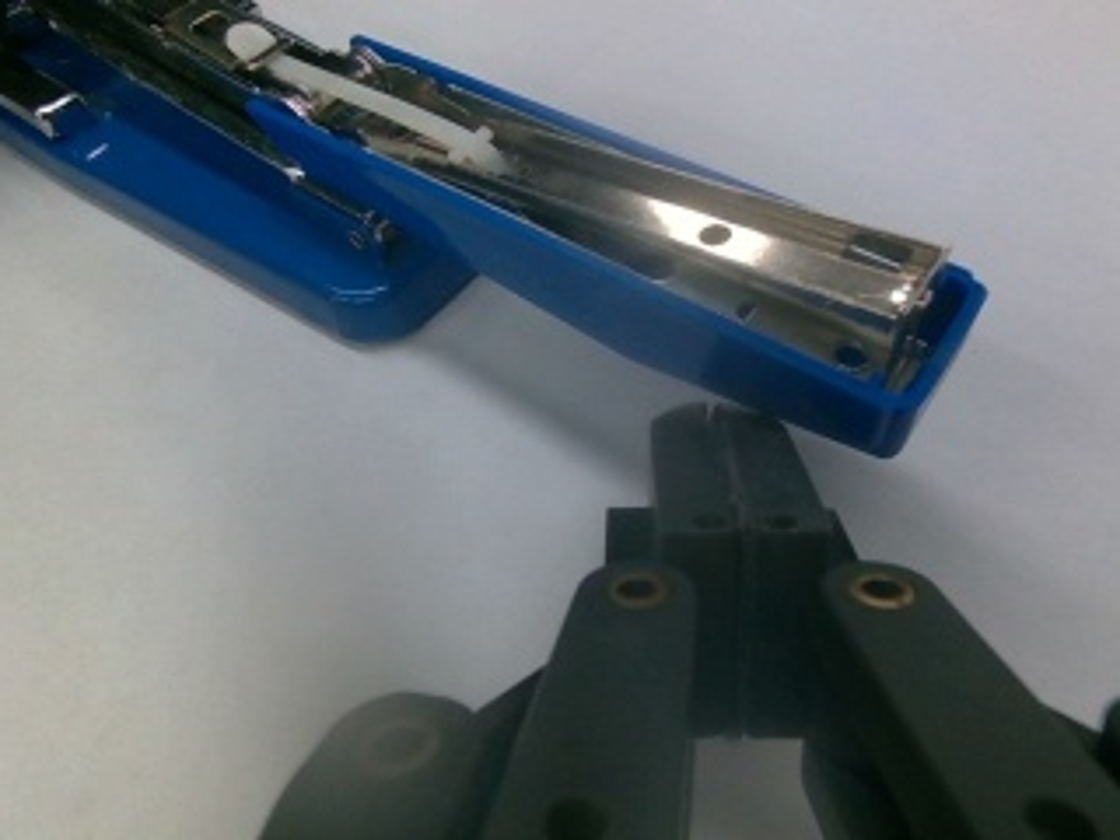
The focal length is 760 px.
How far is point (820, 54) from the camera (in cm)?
18.2
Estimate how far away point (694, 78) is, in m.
0.18
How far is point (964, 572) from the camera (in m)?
0.11
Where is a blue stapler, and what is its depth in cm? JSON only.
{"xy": [362, 180], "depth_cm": 11.8}
